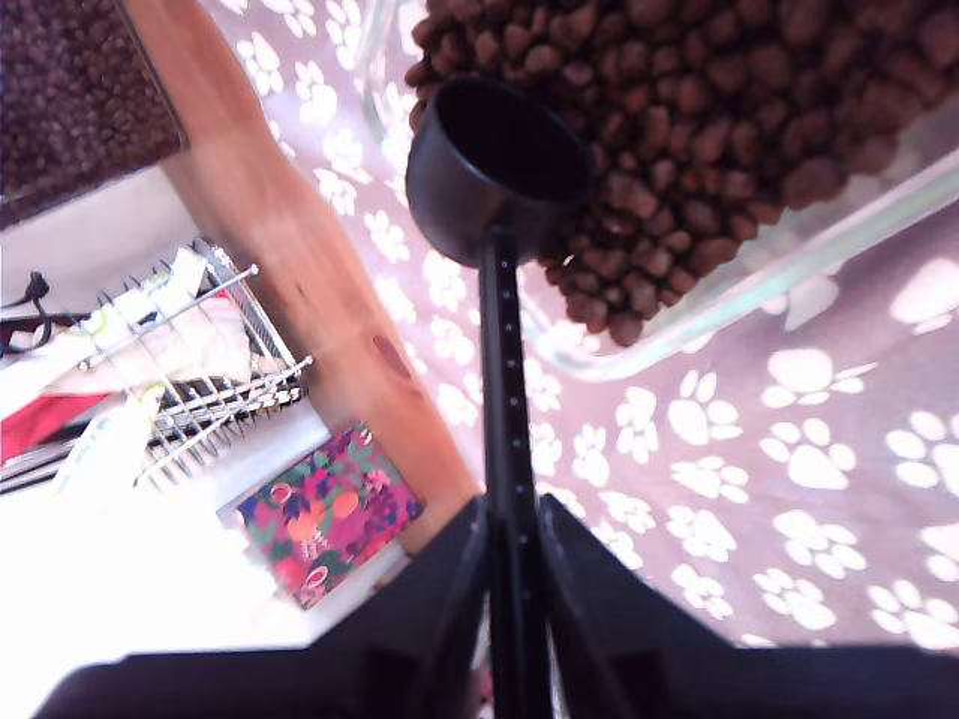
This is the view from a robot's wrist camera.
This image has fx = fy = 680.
> How much jaw opening does the cup at 495,158 require?
1. 41 mm 2. 22 mm 3. 12 mm
1. 41 mm
